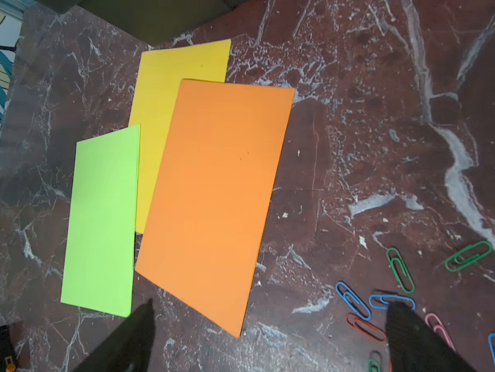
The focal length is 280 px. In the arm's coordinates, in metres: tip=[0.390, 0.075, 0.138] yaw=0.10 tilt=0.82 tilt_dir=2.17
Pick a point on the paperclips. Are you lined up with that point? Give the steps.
Paperclips: at (400, 270)
Where the gripper would land if lowered straight down: (348, 271)
Error right in the picture ≈ 0.036 m
Error up in the picture ≈ 0.003 m
Picture right, in the arm's axes = (cos(yaw), sin(yaw)) = (cos(0.10), sin(0.10)) = (0.995, 0.100)
Picture up, in the arm's axes = (-sin(yaw), cos(yaw)) = (-0.100, 0.995)
Move = error right × picture right + error up × picture up = 0.036 × (0.995, 0.100) + 0.003 × (-0.100, 0.995) = (0.036, 0.007) m
New position = tip + move = (0.390, 0.075) + (0.036, 0.007) = (0.426, 0.082) m
Length of the move = √(0.036² + 0.007²) = 0.037 m
Lined up (within 0.02 m)? 0.037 ≥ 0.02, so no
